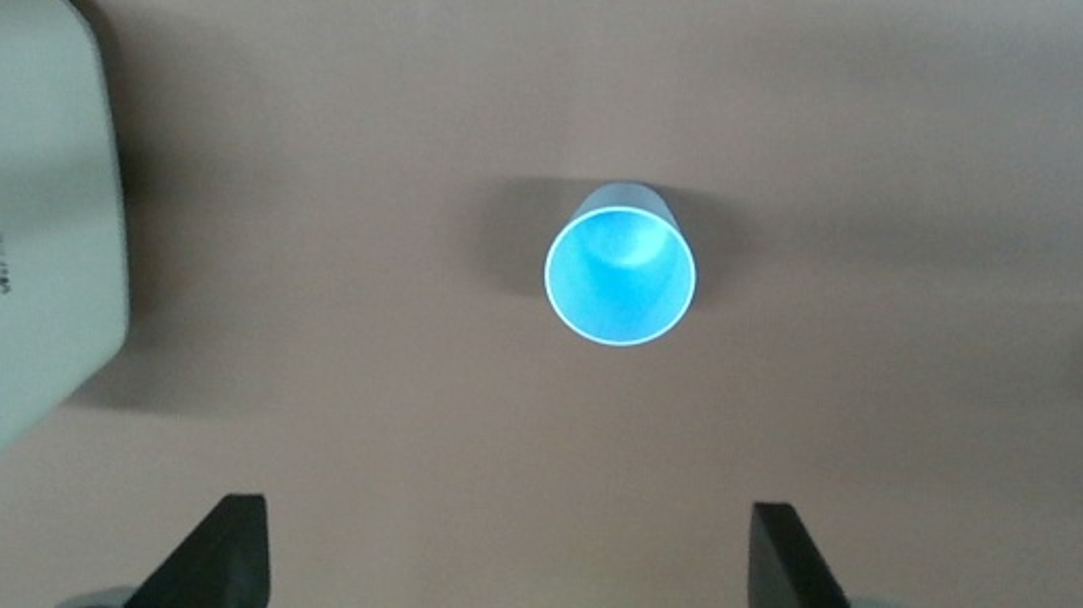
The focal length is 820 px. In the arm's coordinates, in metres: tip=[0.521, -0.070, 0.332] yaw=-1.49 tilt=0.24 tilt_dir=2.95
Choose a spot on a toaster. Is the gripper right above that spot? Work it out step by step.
Toaster: at (3, 264)
Spot straight below the gripper: (580, 162)
Offset right in the picture ≈ -0.280 m
Offset up in the picture ≈ -0.022 m
Picture right, in the arm's axes = (cos(yaw), sin(yaw)) = (cos(-1.49), sin(-1.49)) = (0.081, -0.997)
Picture up, in the arm's axes = (-sin(yaw), cos(yaw)) = (0.997, 0.081)
Move = offset right × picture right + offset up × picture up = -0.280 × (0.081, -0.997) + (-0.022) × (0.997, 0.081) = (-0.045, 0.277) m
Target = tip + move = (0.521, -0.070) + (-0.045, 0.277) = (0.476, 0.207) m
Length of the move = √((-0.045)² + 0.277²) = 0.281 m
Lined up (within 0.02 m)? 0.281 ≥ 0.02, so no
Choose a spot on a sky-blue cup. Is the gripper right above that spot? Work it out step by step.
Sky-blue cup: at (619, 264)
Spot straight below the gripper: (580, 162)
Offset right in the picture ≈ 0.023 m
Offset up in the picture ≈ -0.064 m
Picture right, in the arm's axes = (cos(yaw), sin(yaw)) = (cos(-1.49), sin(-1.49)) = (0.081, -0.997)
Picture up, in the arm's axes = (-sin(yaw), cos(yaw)) = (0.997, 0.081)
Move = offset right × picture right + offset up × picture up = 0.023 × (0.081, -0.997) + (-0.064) × (0.997, 0.081) = (-0.062, -0.028) m
Target = tip + move = (0.521, -0.070) + (-0.062, -0.028) = (0.459, -0.098) m
Length of the move = √((-0.062)² + (-0.028)²) = 0.068 m
Lined up (within 0.02 m)? 0.068 ≥ 0.02, so no
